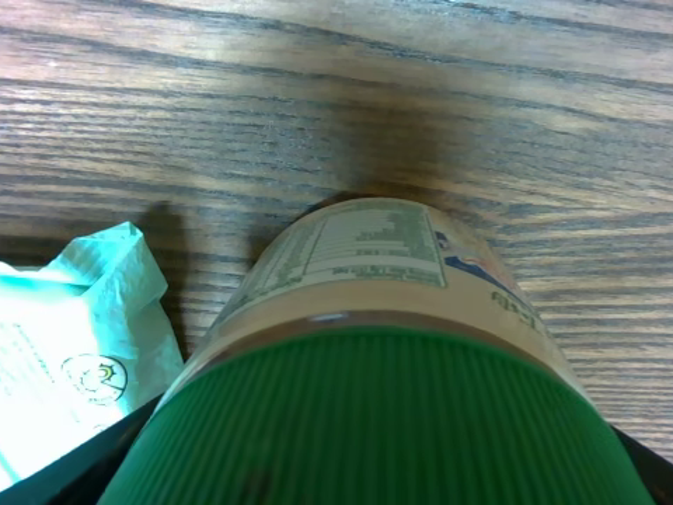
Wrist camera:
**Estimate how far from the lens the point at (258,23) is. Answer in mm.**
96 mm from the camera.

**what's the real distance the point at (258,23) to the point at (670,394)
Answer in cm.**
Looks like 14.0 cm.

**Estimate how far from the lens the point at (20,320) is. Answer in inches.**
Maybe 3.6 in.

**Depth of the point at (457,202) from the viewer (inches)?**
It's about 4.1 in away.

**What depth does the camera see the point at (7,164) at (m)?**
0.112 m or so.

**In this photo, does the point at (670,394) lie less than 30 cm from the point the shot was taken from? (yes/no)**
Yes

